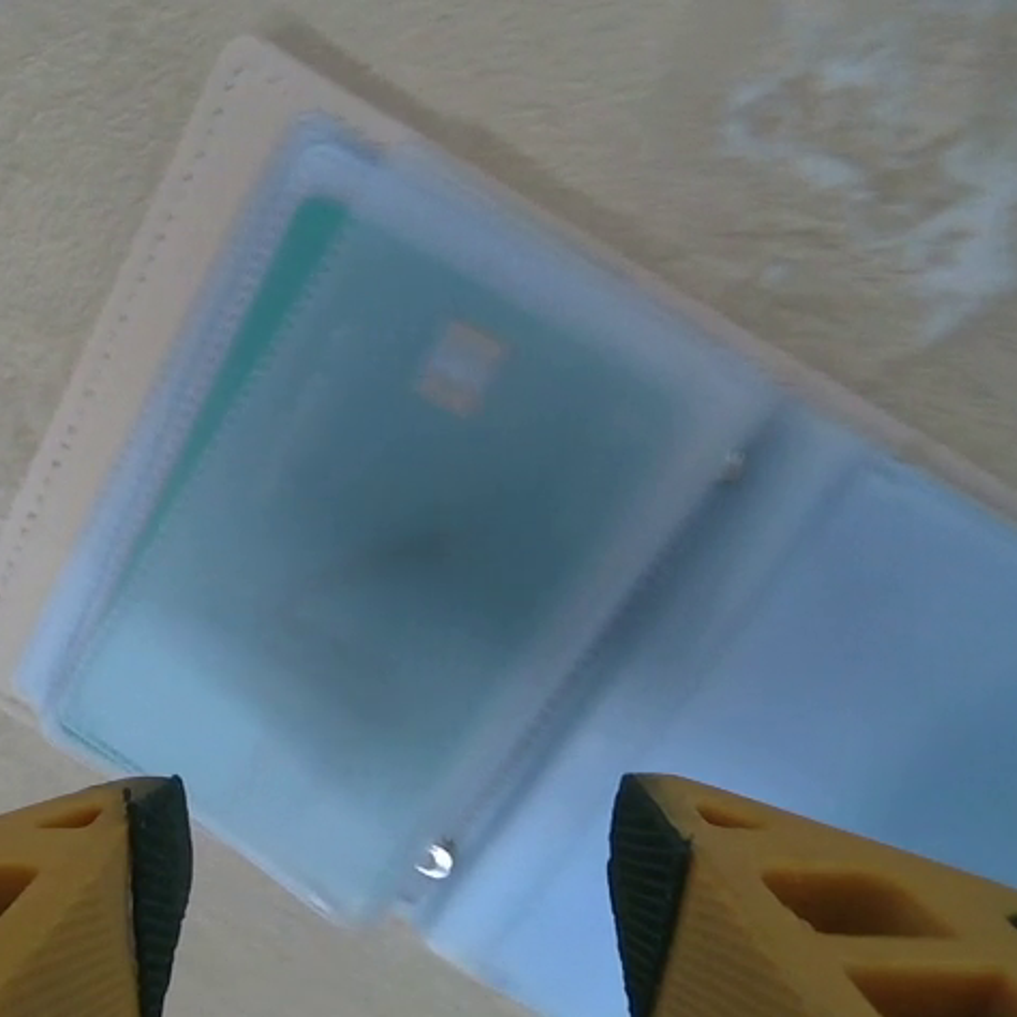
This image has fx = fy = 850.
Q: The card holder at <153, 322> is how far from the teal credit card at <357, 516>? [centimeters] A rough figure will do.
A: 4 cm.
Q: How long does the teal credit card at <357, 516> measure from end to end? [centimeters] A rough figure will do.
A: 9 cm.
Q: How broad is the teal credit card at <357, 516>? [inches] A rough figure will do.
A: 2 in.
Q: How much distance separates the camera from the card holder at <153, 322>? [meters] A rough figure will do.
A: 0.12 m.
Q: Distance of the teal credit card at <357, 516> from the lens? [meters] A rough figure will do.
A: 0.12 m.
